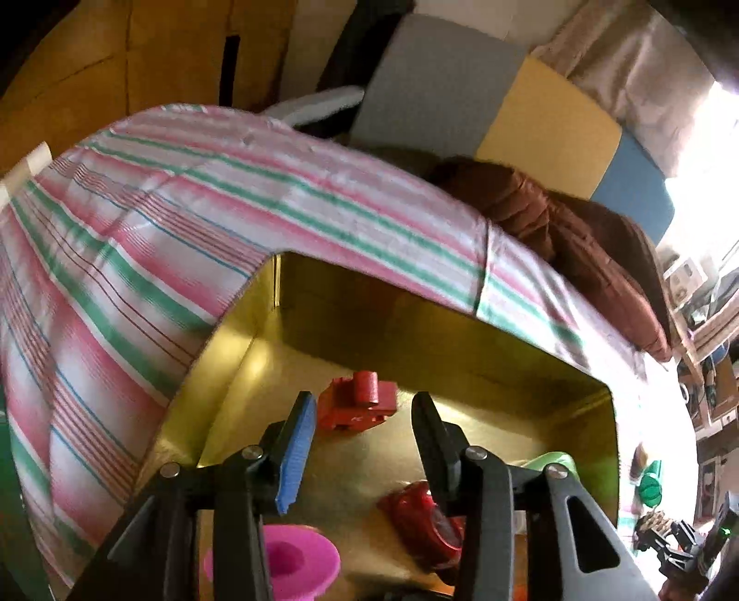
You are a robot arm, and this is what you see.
estimated depth of the point at (242, 481): 63 millimeters
the point at (324, 377) z-depth: 169 millimeters
distance camera to the point at (383, 268): 231 millimeters
distance camera to the point at (488, 133): 617 millimeters
